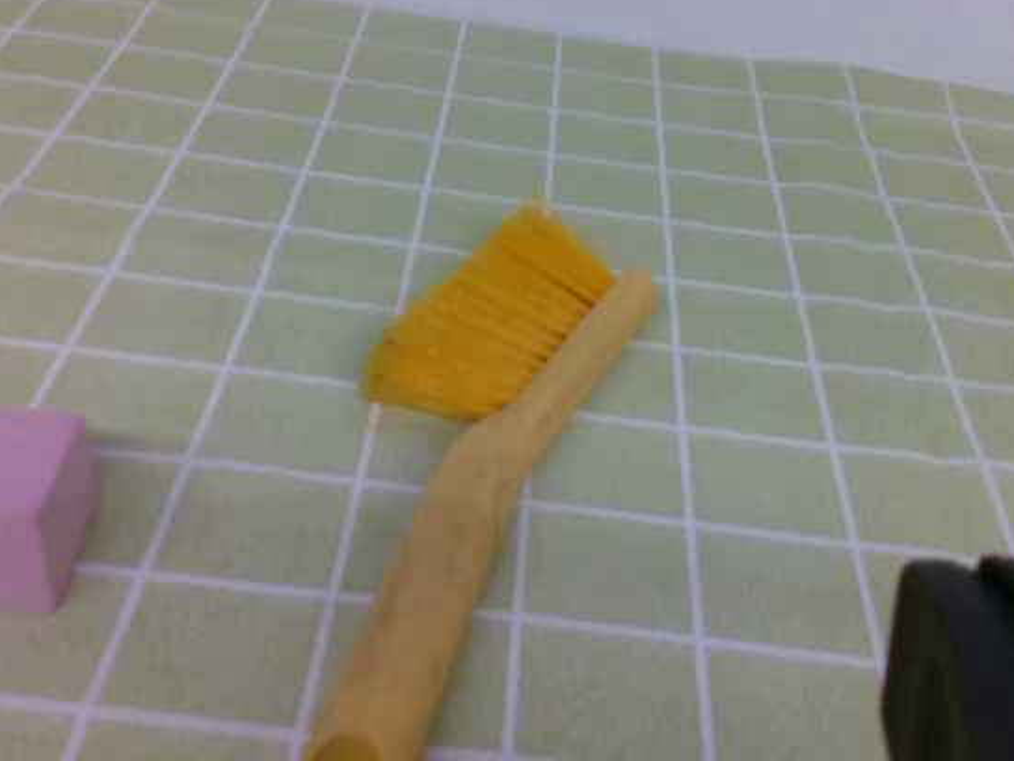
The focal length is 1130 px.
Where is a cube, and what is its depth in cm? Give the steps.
Position in the image: (2, 503)
Edges: (16, 410), (16, 609)
Apparent span = 609 - 410 = 199 px
Physical span ≈ 4.9 cm
Depth = focal length · physical span / apparent span = 1130 · 4.9 / 199 = 27.8 cm
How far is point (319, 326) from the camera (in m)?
0.378
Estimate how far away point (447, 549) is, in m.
0.298
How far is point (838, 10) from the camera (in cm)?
56.6
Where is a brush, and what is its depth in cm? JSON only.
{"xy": [488, 408], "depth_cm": 35.3}
